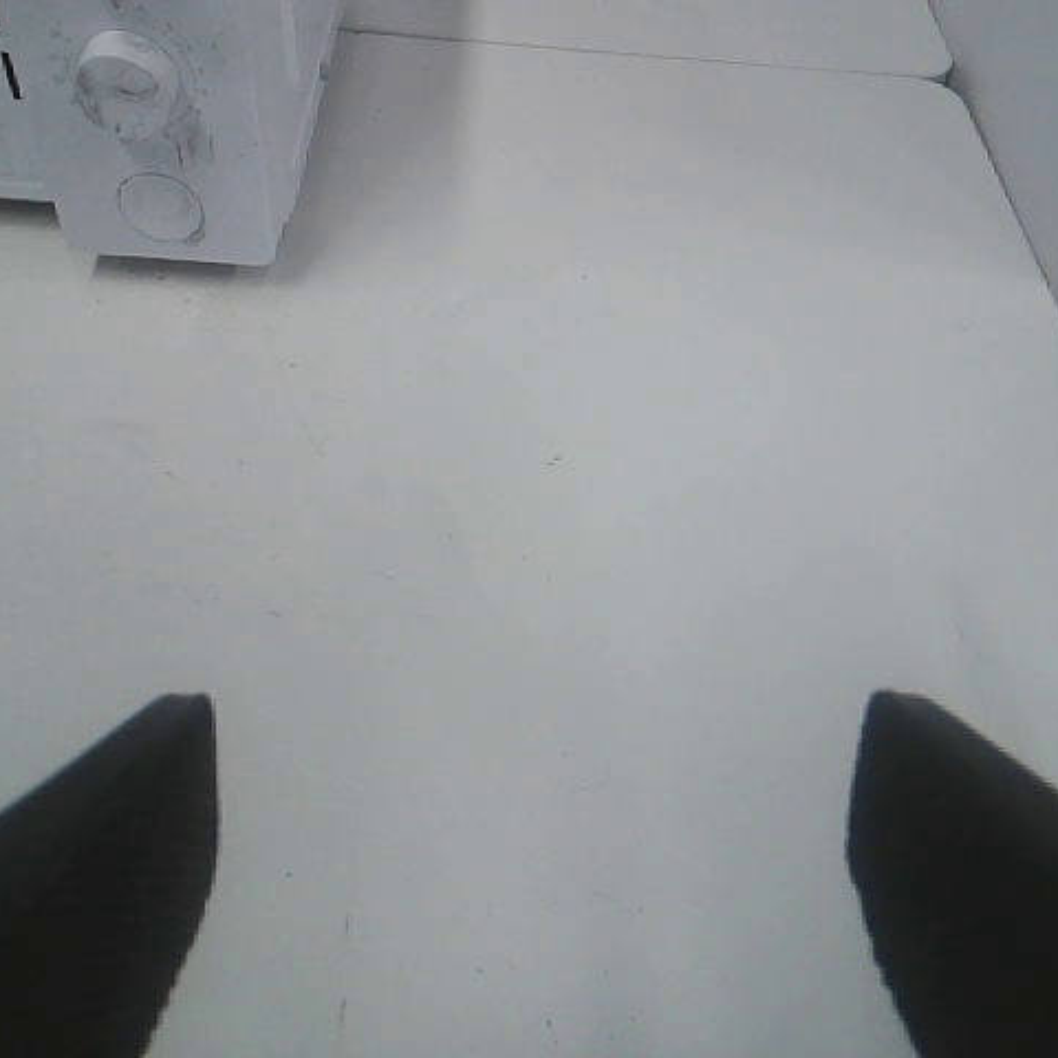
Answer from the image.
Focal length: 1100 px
<question>Looking at the round button @ (159, 208), how wide is it? (Unit: metres) Tell me briefly.</question>
<answer>About 0.04 meters across.</answer>
<question>Give me the depth of the round button @ (159, 208). (Unit: metres) Tell me briefly.</question>
<answer>The camera is 0.49 meters from the round button @ (159, 208).</answer>
